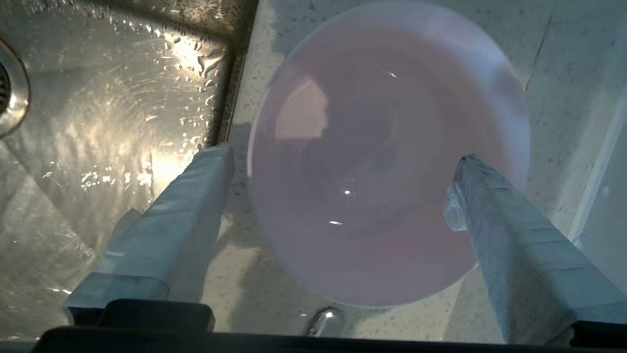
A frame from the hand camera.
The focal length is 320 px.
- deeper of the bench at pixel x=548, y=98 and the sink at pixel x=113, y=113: the sink
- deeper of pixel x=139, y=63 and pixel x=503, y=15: pixel x=139, y=63
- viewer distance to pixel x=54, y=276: 0.352m
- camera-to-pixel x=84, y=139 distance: 0.339m
